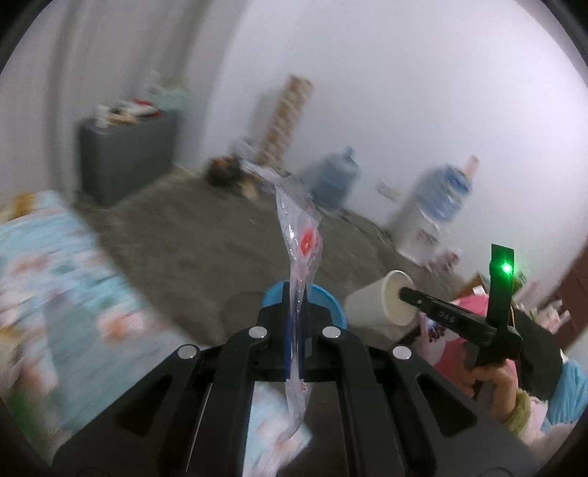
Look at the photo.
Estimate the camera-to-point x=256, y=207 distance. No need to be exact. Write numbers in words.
one hundred thirty-three centimetres

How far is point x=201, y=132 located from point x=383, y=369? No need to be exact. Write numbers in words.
one hundred forty-five centimetres

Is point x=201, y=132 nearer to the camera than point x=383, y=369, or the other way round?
point x=383, y=369

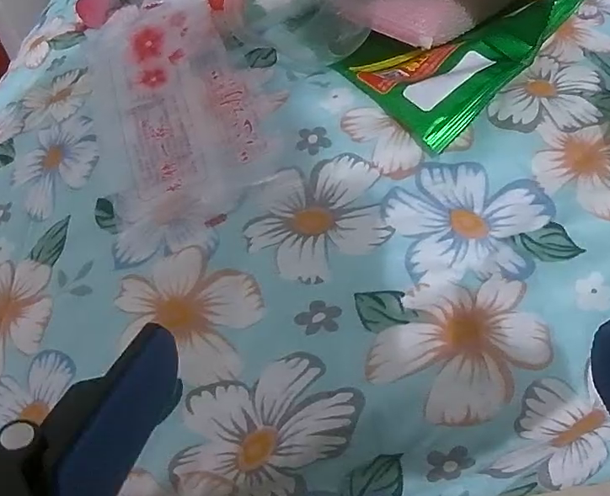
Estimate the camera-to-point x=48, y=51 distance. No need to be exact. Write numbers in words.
thirty-six centimetres

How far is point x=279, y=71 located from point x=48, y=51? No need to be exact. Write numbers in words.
twenty-one centimetres

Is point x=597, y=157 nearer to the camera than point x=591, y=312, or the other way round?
point x=591, y=312

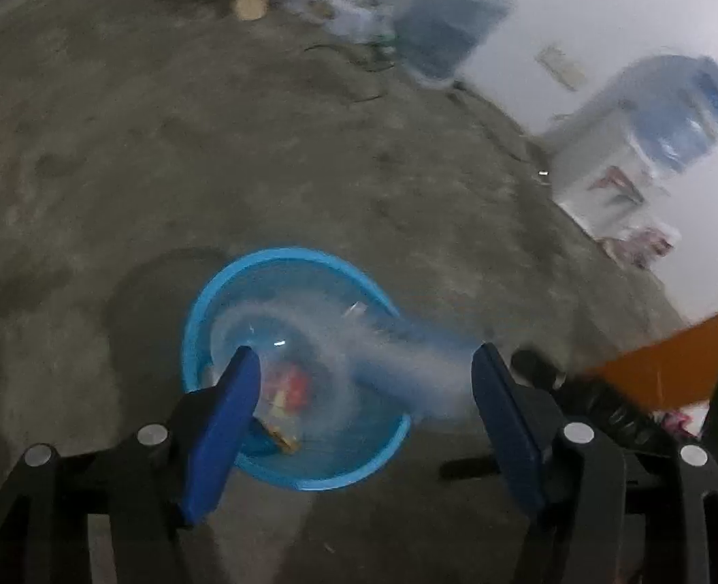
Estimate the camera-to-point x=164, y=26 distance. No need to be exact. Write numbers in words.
seventy-four centimetres

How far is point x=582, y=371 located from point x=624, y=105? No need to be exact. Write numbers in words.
ninety centimetres

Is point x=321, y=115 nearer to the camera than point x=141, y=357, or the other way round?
point x=141, y=357

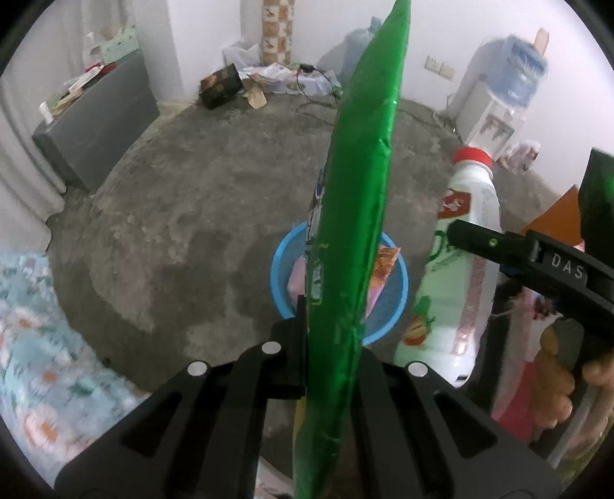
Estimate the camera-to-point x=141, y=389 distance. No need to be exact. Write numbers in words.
forty-three centimetres

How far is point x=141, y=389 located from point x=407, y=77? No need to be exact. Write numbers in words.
one hundred eighty-two centimetres

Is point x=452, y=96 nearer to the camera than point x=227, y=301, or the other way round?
point x=227, y=301

